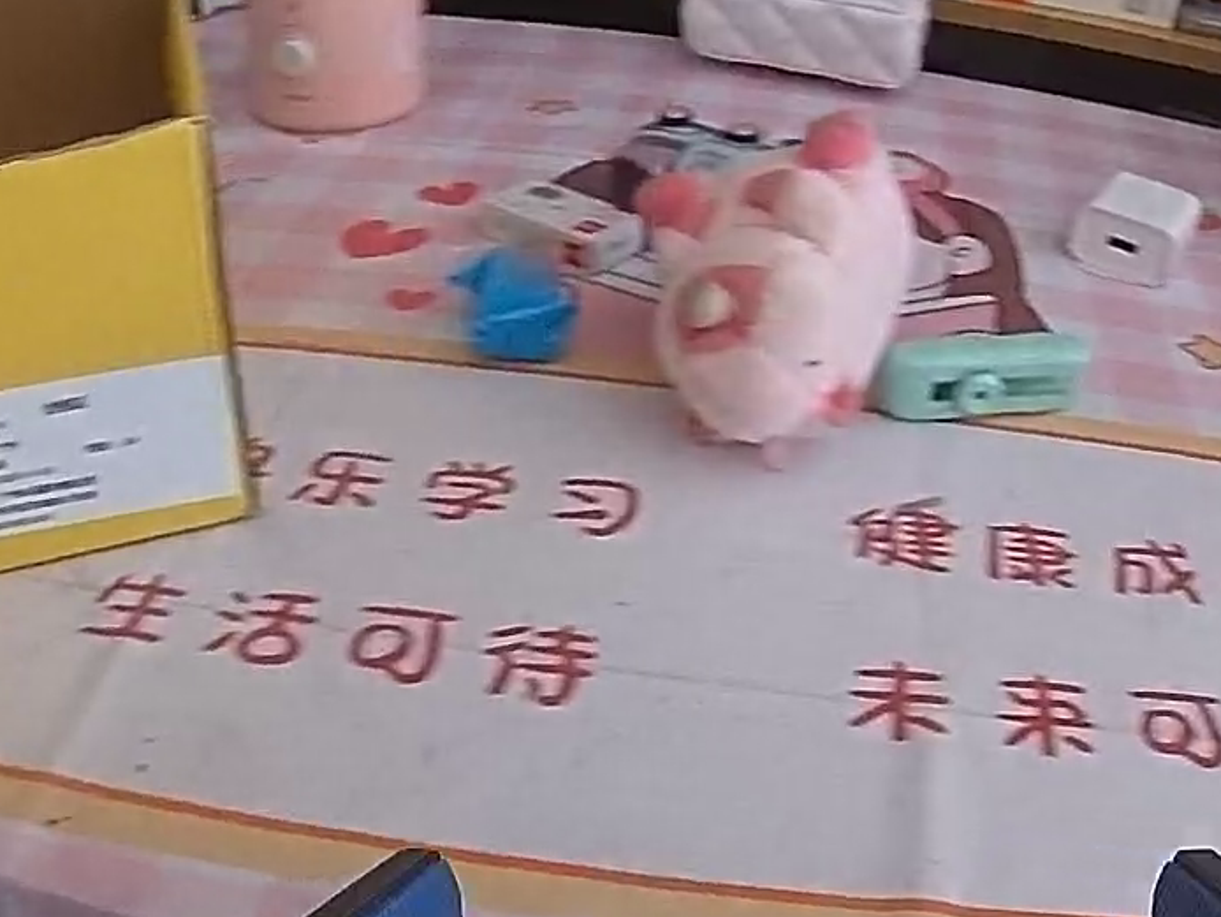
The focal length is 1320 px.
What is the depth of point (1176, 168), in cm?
62.8
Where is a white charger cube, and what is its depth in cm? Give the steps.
Position in the image: (1132, 229)
Opposite edges: (1078, 211), (1188, 248)
Apparent size = sqrt((1188 - 1078)**2 + (248 - 211)**2) = 116 px
Real size ~ 4.7 cm
Depth = focal length * real size / apparent size = 1320 * 4.7 / 116 = 53.5 cm
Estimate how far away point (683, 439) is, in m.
0.392
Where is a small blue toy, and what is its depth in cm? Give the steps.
Position in the image: (512, 305)
Opposite edges: (461, 305), (576, 305)
Apparent size = 576 - 461 = 115 px
Real size ~ 3.7 cm
Depth = focal length * real size / apparent size = 1320 * 3.7 / 115 = 42.5 cm
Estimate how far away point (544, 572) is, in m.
0.339
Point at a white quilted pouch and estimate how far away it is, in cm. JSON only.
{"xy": [808, 4], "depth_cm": 61.2}
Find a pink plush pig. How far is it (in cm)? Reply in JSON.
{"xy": [783, 294], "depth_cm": 35.5}
